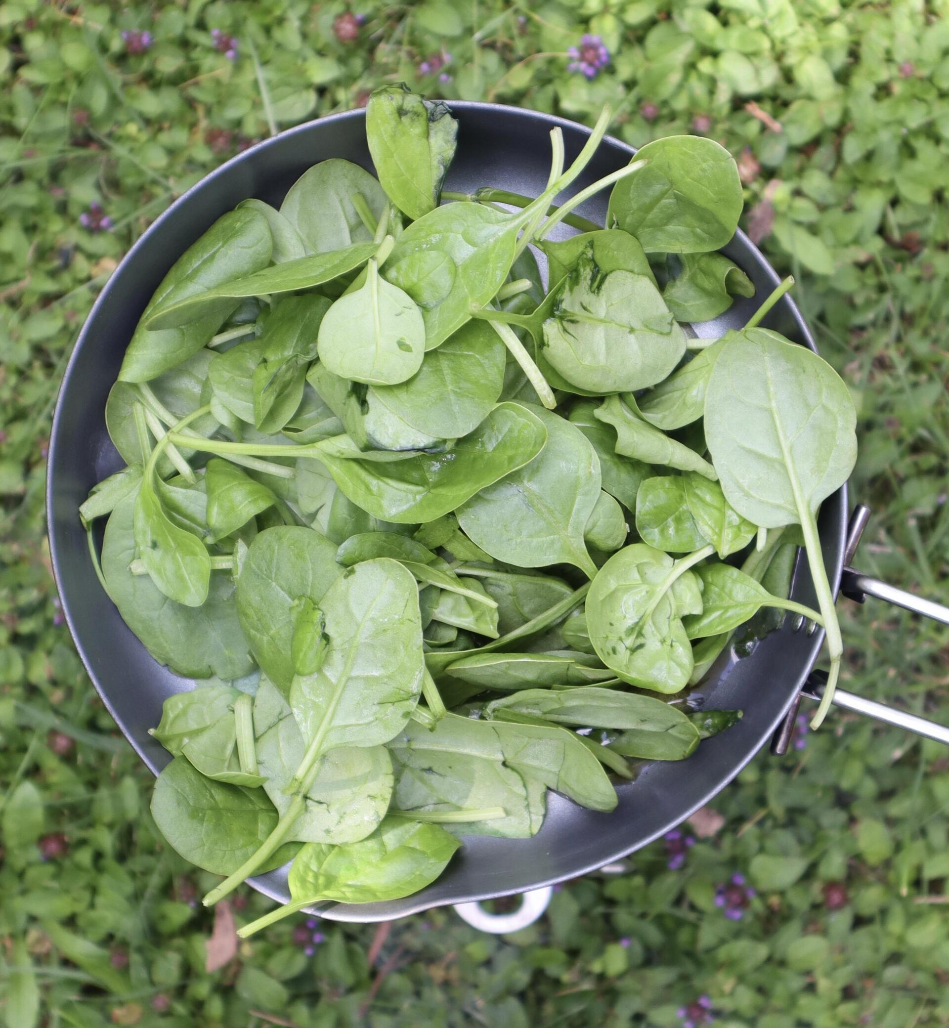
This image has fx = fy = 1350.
Query: From this photo, how wide is the pile of spinach leaves?
Options: 93 mm | 20 mm | 199 mm | 43 mm
Result: 199 mm
Query: How long is the spinach stem at pixel (x=824, y=610) please?
Options: 76 mm | 38 mm | 54 mm | 108 mm
Result: 54 mm
Query: Am I right that the spinach leaf at pixel (x=783, y=450) is wider than 50 mm?
Options: No | Yes
Result: No
Query: What would the spinach leaf at pixel (x=783, y=450) measure tip to tip?
Options: 244 mm | 97 mm | 154 mm | 61 mm
Result: 97 mm
